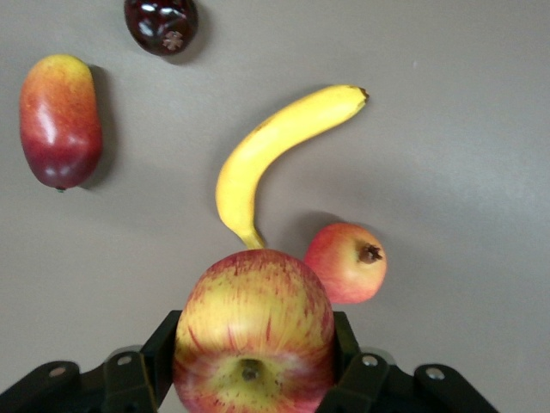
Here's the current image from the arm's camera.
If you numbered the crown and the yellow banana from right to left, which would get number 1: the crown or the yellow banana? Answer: the crown
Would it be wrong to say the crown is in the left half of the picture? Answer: yes
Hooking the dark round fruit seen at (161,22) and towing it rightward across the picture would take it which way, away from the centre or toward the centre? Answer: toward the centre
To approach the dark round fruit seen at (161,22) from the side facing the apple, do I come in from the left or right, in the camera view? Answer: right
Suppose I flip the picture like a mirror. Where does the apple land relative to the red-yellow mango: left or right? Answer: left
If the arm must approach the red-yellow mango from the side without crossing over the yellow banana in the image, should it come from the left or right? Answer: left
